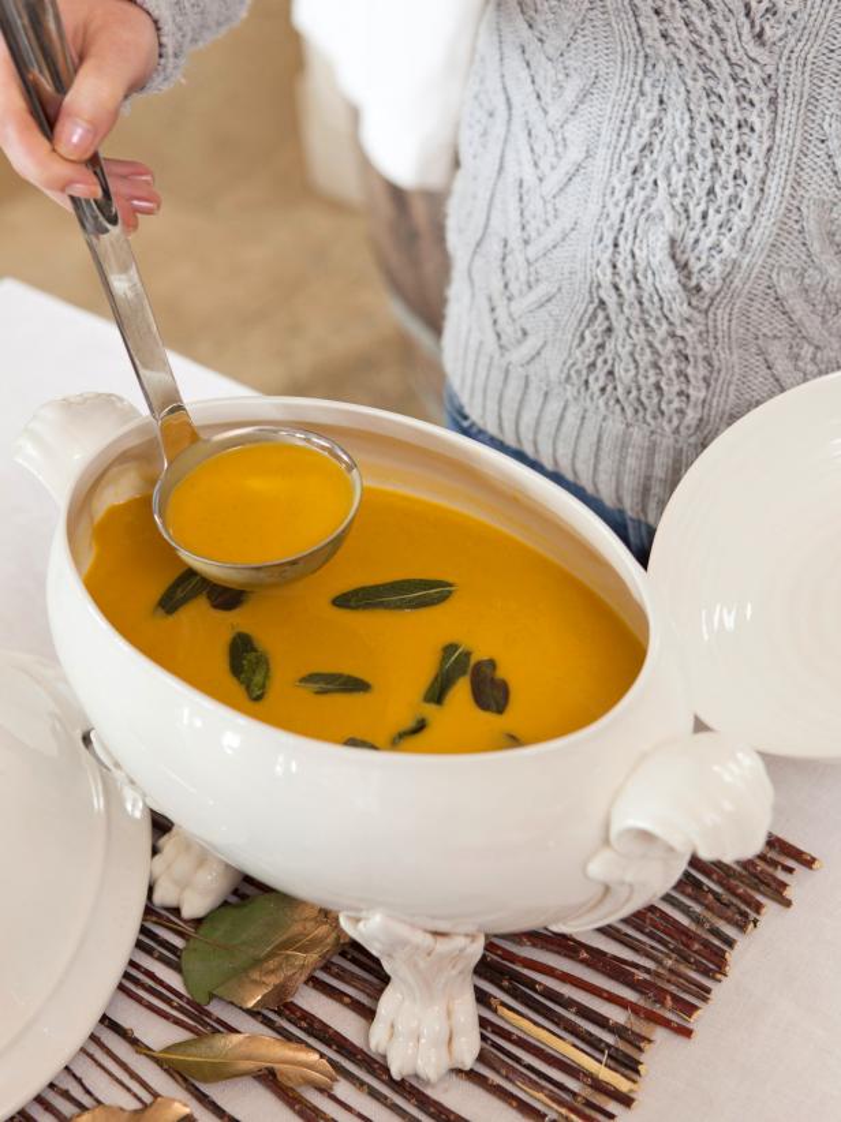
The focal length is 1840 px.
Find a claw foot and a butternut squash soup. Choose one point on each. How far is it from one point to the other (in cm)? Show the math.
Claw foot: at (422, 995), depth ≈ 84.6 cm
Butternut squash soup: at (381, 632), depth ≈ 83.2 cm
Offset in the image plane ≈ 16.8 cm
Depth offset = 84.6 - 83.2 = 1.4 cm
Distance = √(offset in the image plane² + depth offset²) = √(16.8² + 1.4²) = 16.9 cm
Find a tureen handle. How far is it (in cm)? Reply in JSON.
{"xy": [676, 822], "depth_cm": 72.9}
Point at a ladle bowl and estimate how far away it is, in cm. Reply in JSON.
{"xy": [258, 568], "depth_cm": 81.8}
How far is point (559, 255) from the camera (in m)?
1.09
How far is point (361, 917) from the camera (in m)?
0.80
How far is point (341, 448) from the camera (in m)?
0.88
